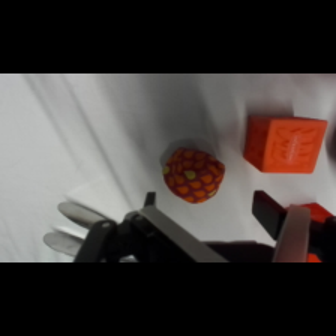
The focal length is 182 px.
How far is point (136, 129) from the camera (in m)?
0.23
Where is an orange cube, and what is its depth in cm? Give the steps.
Location: (284, 145)
Edge pixels: (282, 172), (286, 116)
Apparent size = sqrt((286 - 282)^2 + (172 - 116)^2) = 56 px
True size ≈ 5.8 cm
Depth = focal length * true size / apparent size = 182 * 5.8 / 56 = 18.8 cm
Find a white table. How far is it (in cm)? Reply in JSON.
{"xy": [98, 128], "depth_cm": 22.7}
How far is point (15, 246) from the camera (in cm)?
28.7
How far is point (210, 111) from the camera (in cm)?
22.0
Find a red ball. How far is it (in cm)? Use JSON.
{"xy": [195, 174], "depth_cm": 20.0}
